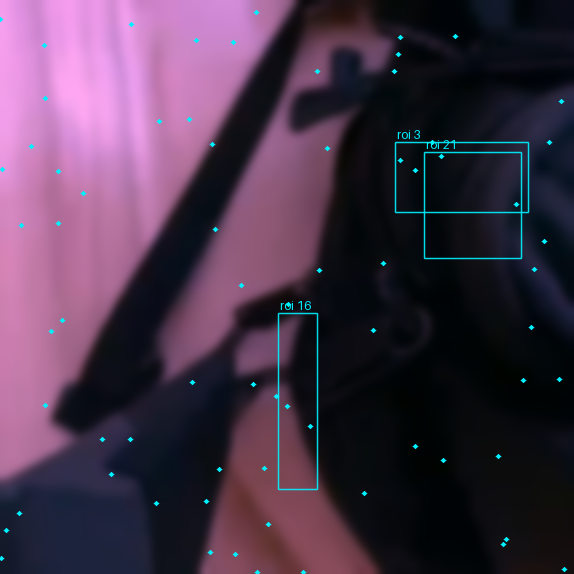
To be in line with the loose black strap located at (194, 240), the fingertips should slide forty-five millimetres to the left.
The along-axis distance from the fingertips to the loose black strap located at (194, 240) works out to sixty-two millimetres.
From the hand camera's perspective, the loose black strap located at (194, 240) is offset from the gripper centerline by thirteen millimetres up.
